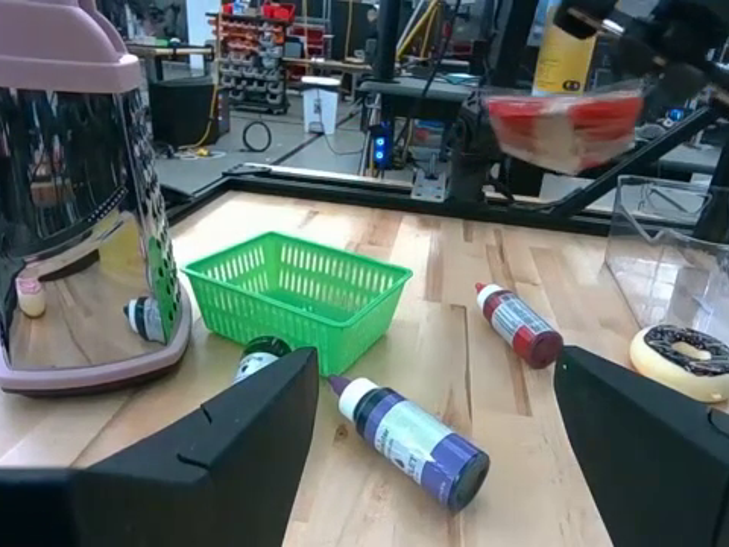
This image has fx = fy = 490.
1. Determine whether the spot at (488,180) is located at a distance greater than 390mm from the camera. Write 1 for yes and 0 for no.
1
2. How far does the spot at (476,379) sit from the spot at (488,180) (millimeters)?
around 460mm
3. Can you tell me which is farther away, the spot at (6,435) or the spot at (476,379)?
the spot at (476,379)
4. Is the separation between the spot at (318,246) and the camera under 200mm? Write 1 for yes and 0 for no.
0
5. What's the distance to the spot at (163,256) from the camera position (millimeters)?
around 342mm
6. Estimate the true distance between the spot at (6,435) and the spot at (163,256). Answer in millimeters.
around 135mm
7. Which is the more faraway one, the spot at (427,491) or the spot at (550,34)?
the spot at (550,34)
